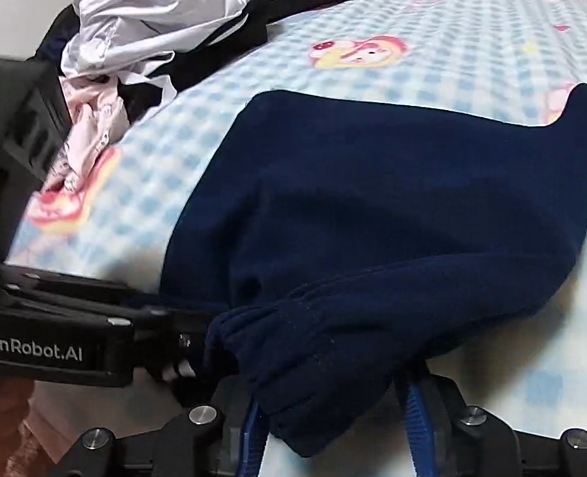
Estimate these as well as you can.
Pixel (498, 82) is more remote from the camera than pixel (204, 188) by 4.3cm.
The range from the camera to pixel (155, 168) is 28.2cm.
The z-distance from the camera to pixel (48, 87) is 10.5cm.
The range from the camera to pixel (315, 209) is 17.8cm.
